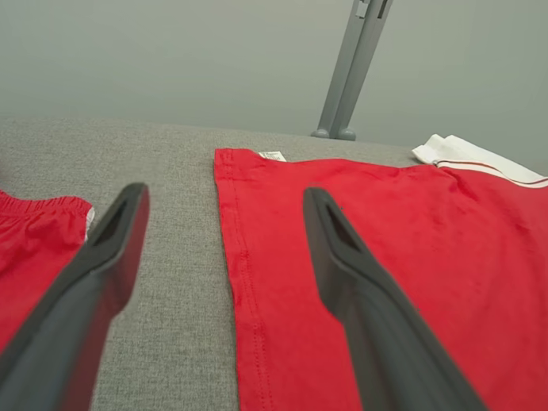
<question>How far away does the spot at 318,175 sit from the point where this was shot (cm)?</question>
<answer>36.4</answer>
<question>Depth reading at the spot at 296,18 (cm)?</question>
<answer>62.8</answer>
<question>Checking: how far is the spot at 296,18 from the spot at 272,356 (cm)?</question>
<answer>57.1</answer>
<question>What is the distance between the camera and the spot at 265,311 (cm)?</question>
<answer>23.0</answer>
<question>Distance of the spot at 65,211 from the lens (cm)?</question>
<answer>22.5</answer>
